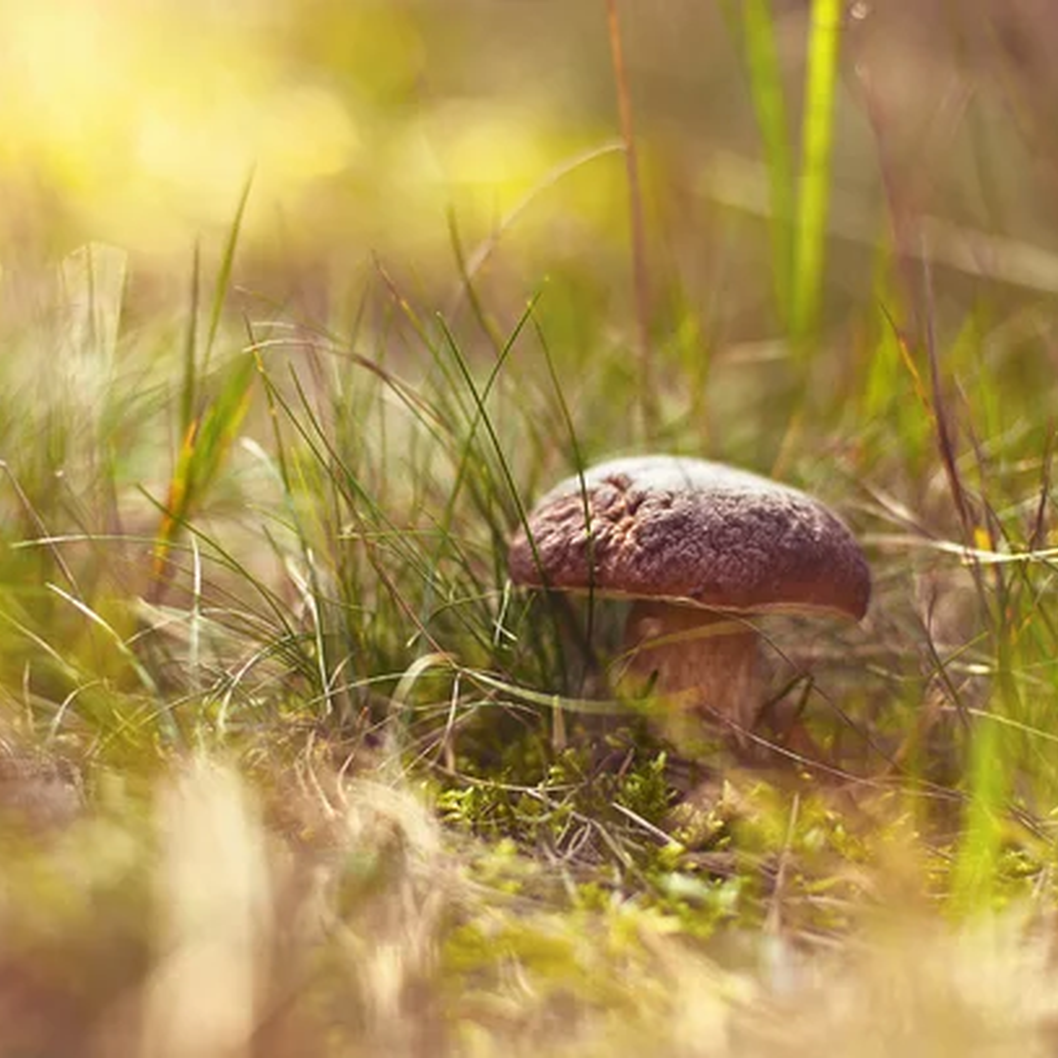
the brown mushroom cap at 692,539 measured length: 6.5 cm
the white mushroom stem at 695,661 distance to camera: 37.1 cm
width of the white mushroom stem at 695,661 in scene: 2.1 cm
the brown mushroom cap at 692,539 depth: 34.4 cm
